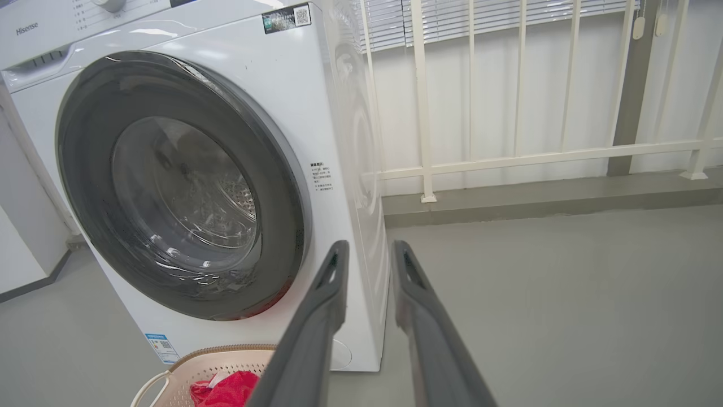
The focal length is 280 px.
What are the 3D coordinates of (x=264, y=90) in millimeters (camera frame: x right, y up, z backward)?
(-136, 157, -393)

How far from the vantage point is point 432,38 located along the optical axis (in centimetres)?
107.0

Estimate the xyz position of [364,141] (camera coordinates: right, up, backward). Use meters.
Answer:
(0.012, 0.130, -0.612)

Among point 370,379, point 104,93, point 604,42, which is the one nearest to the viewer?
point 104,93

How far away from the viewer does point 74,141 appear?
43.7cm

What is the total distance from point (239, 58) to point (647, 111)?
5.151 ft

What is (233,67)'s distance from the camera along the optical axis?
388mm

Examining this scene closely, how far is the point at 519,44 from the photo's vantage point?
1034 millimetres

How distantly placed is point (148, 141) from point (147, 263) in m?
0.24

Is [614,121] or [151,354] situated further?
[614,121]

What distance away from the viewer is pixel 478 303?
2.421ft

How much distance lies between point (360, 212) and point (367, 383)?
1.224 ft

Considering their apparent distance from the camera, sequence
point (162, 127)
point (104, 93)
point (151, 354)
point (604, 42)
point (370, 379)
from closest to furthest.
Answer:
point (104, 93) < point (162, 127) < point (370, 379) < point (151, 354) < point (604, 42)

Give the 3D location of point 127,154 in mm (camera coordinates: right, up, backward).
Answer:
(-421, 83, -493)

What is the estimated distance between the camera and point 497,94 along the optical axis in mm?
1139

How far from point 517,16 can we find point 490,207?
2.439ft

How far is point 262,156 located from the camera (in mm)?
381

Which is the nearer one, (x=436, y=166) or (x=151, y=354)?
(x=151, y=354)

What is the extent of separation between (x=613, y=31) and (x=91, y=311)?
7.493ft

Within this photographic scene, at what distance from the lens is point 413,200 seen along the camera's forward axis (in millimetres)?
1300

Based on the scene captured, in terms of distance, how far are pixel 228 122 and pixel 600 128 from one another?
1459 millimetres

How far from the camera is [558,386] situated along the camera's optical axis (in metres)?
0.50

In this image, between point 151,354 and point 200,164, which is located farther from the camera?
point 151,354
